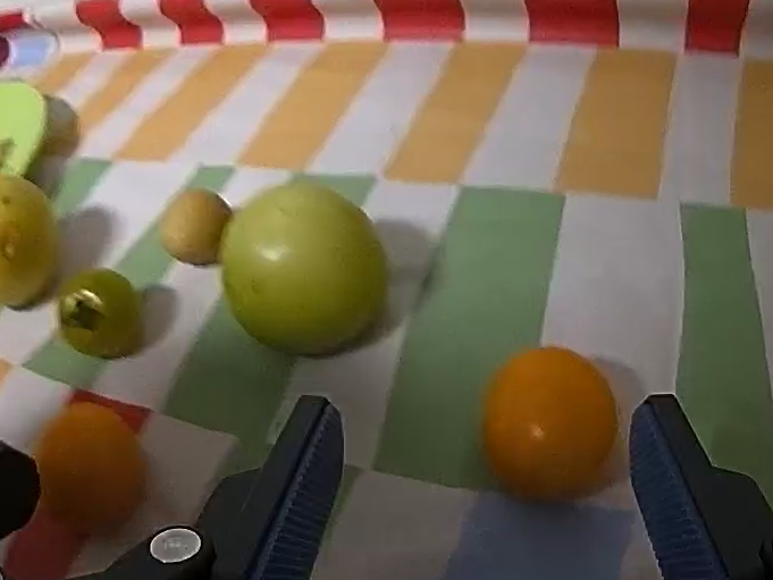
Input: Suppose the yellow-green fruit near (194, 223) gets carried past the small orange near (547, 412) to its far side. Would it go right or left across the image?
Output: Right.
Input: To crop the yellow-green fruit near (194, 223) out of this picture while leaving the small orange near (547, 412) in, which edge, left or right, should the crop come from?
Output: Left.
